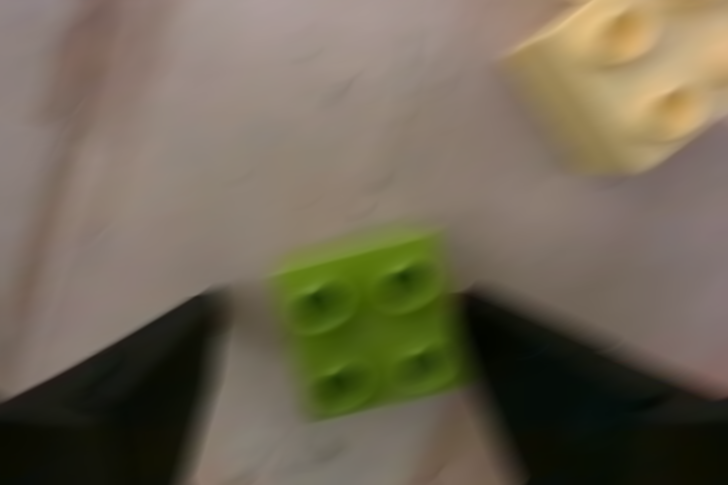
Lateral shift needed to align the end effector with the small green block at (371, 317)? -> Roughly 0.1 inches to the right.
